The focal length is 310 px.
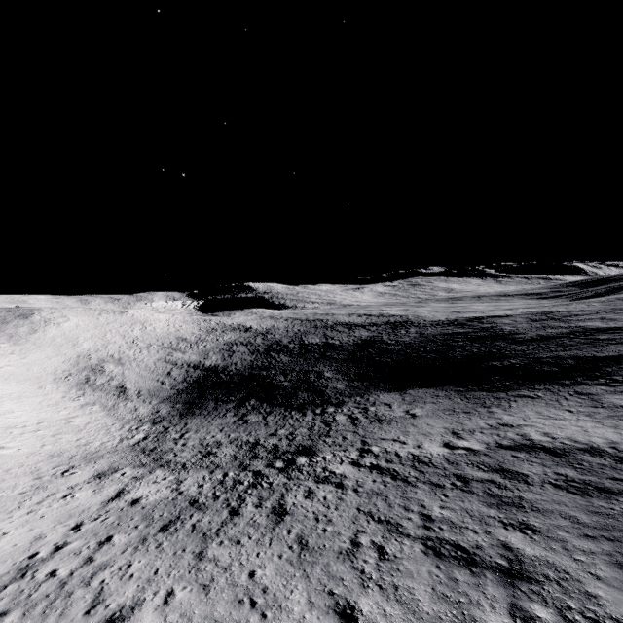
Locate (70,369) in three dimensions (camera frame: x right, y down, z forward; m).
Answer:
(-42.22, 10.15, 54.59)

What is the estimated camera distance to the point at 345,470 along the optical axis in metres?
16.1

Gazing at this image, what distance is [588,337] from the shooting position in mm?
34250

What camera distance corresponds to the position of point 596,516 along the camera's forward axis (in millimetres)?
9047

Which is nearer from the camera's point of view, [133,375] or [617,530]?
[617,530]

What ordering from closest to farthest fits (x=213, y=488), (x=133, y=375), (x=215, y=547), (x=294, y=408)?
1. (x=215, y=547)
2. (x=213, y=488)
3. (x=294, y=408)
4. (x=133, y=375)

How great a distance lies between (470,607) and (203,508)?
11.4 m

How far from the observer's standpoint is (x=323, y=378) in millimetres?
44375

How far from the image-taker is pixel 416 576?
7.83m

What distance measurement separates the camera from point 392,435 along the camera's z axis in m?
20.6

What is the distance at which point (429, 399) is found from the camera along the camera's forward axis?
27.9 meters

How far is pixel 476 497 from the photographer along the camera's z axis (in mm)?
11211

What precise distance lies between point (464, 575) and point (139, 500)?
15698 millimetres

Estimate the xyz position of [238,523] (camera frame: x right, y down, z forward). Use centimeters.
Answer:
(-287, 827, 1217)

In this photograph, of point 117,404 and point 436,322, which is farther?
point 436,322

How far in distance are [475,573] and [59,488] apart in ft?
77.5

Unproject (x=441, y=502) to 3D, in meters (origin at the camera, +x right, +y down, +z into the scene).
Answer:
(4.70, 6.91, 11.26)

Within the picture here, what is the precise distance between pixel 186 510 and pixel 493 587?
40.7 feet

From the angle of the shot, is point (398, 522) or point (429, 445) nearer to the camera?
point (398, 522)

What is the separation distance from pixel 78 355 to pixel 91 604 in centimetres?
6426

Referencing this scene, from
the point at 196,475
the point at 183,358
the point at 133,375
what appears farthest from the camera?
the point at 183,358

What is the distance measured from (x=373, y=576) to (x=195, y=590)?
190 inches

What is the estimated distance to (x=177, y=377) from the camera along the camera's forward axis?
2211 inches
